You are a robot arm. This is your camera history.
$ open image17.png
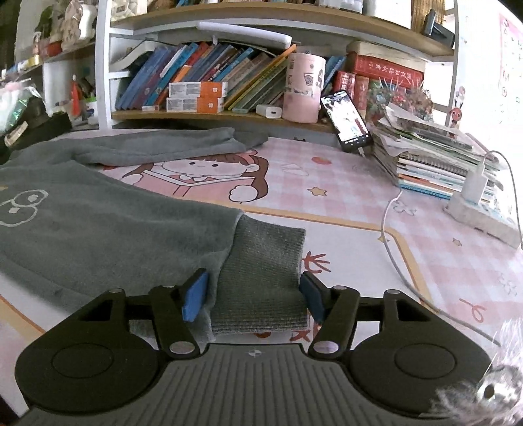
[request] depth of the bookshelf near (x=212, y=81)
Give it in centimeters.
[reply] 52.1
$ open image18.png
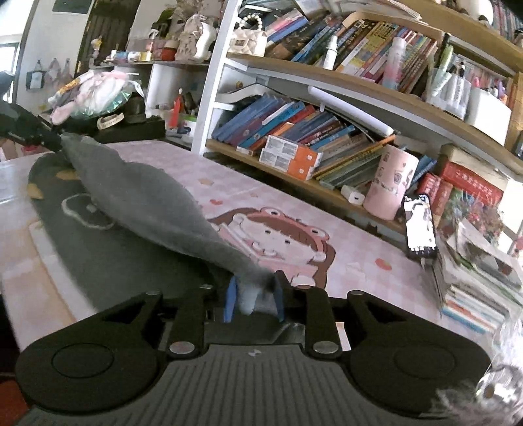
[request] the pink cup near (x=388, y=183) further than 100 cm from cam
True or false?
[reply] False
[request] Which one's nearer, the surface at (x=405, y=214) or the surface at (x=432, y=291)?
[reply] surface at (x=432, y=291)
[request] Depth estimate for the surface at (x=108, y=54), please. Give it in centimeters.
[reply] 137.0
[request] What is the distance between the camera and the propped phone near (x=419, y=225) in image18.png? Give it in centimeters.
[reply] 46.4
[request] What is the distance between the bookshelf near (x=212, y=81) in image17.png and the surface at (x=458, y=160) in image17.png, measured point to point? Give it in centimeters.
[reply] 54.8
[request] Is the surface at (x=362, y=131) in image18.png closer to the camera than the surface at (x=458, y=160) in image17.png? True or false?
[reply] False
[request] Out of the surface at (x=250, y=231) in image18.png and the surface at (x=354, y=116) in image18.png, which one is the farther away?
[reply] surface at (x=354, y=116) in image18.png
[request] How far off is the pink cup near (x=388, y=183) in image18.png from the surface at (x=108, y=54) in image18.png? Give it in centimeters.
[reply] 210.9
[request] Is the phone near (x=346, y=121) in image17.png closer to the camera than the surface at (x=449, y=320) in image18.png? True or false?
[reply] False
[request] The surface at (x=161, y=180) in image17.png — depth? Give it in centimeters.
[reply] 31.0
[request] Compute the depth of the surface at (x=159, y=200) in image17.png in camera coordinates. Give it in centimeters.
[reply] 22.7
